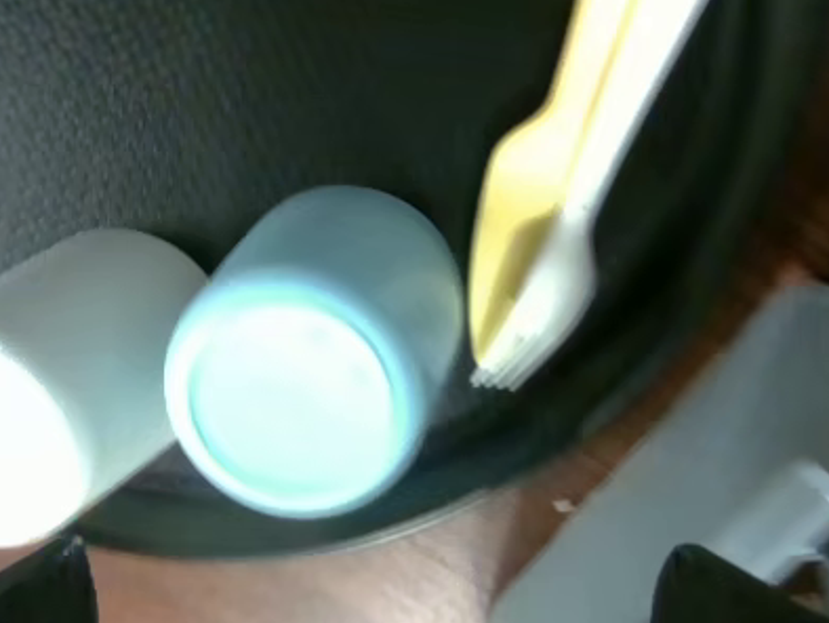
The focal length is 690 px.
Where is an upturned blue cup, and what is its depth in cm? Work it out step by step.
Location: (314, 350)
Edge pixels: (200, 291), (431, 407)
Span in the image = sqrt((431 - 200)^2 + (407 - 291)^2) = 258 px
True span ≈ 5.5 cm
Distance = focal length * true span / span in the image = 690 * 5.5 / 258 = 14.7 cm
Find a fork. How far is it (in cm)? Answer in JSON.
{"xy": [552, 224], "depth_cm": 20.1}
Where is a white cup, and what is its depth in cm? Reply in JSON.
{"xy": [24, 405], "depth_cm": 15.0}
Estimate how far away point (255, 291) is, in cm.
13.9
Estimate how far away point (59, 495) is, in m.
0.156
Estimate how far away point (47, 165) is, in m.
0.223
